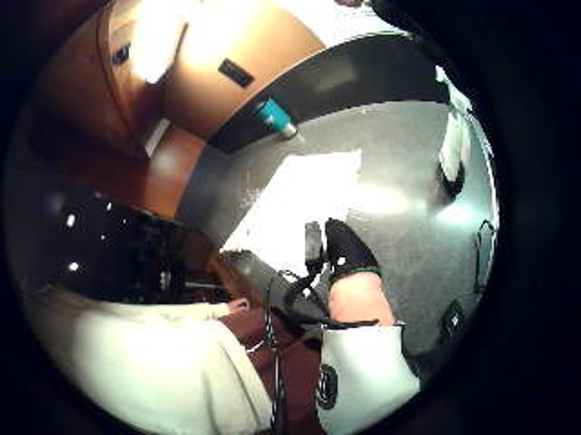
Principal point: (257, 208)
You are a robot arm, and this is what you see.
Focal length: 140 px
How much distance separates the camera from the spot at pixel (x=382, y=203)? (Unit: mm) 229 millimeters
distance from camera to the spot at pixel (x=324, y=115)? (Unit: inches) 17.3 inches
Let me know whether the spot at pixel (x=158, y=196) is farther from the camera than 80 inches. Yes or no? no
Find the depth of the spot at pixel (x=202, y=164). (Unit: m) 1.024 meters
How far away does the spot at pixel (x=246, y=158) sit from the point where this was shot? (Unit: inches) 31.9 inches
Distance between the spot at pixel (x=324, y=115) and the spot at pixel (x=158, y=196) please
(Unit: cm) 109.7 centimeters
